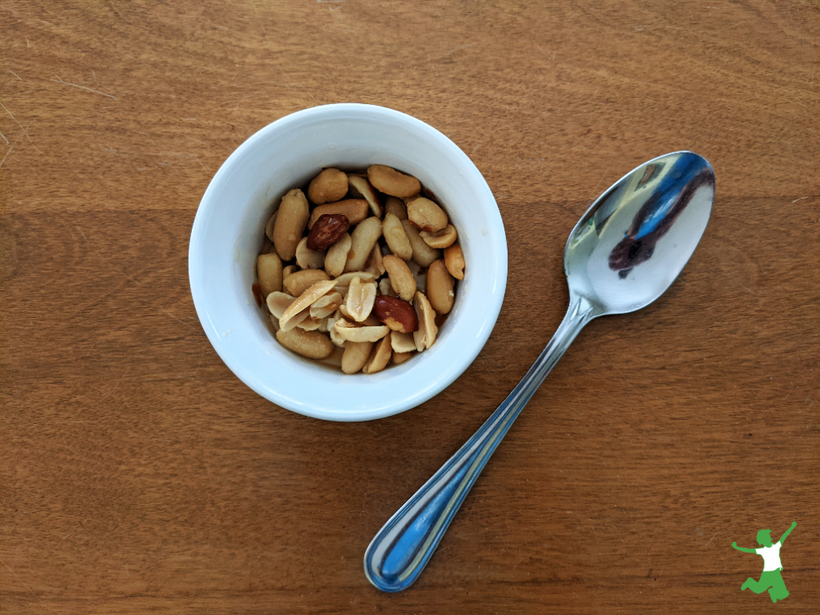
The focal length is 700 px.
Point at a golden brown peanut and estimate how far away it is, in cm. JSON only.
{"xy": [290, 223], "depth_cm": 20.4}
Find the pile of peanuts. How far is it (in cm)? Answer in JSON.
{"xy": [358, 268], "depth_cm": 20.9}
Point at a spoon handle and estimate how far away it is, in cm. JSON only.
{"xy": [457, 475], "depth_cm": 22.2}
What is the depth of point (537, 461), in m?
0.230
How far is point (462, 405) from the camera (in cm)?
22.7
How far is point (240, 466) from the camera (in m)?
0.228
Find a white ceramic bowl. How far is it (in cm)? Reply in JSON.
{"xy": [245, 234], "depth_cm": 20.0}
